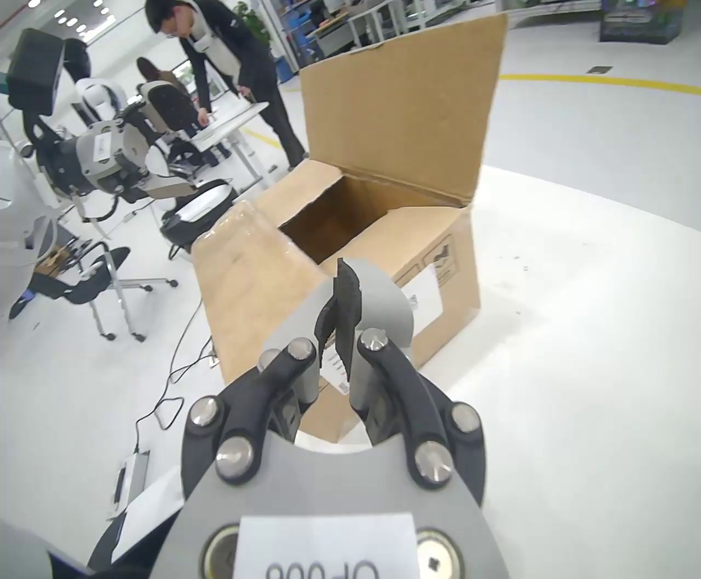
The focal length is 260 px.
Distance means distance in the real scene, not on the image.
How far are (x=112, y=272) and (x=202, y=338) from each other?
2.589 ft

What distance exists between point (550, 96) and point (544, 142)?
0.523m

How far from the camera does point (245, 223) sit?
360 millimetres

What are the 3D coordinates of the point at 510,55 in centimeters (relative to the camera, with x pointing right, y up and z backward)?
(151.5, 197.6, -205.8)

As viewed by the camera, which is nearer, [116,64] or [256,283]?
[256,283]

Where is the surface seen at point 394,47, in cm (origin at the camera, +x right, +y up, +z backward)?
(5.5, 22.1, -23.2)

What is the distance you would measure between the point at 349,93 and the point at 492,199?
10.67 inches

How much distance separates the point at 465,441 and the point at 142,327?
2.324m

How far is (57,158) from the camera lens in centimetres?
25.5

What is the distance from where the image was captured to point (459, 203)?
8.73 inches

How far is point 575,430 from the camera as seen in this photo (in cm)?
21.0

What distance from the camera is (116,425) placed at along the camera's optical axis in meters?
1.377

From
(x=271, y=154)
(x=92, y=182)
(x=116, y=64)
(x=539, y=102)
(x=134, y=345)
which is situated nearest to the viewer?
(x=92, y=182)

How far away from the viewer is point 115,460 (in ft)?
4.063

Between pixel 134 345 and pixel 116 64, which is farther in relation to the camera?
pixel 116 64

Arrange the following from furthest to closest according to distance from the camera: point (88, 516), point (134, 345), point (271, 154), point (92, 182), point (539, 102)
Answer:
point (271, 154), point (134, 345), point (539, 102), point (88, 516), point (92, 182)

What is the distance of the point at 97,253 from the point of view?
1970mm

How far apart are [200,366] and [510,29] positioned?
13.433 feet

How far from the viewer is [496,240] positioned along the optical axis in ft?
1.176

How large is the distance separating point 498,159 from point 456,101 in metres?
1.501

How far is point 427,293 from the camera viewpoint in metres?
0.238

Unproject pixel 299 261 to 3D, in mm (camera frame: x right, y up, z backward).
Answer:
(-37, 21, -255)

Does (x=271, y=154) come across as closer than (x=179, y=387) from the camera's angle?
No
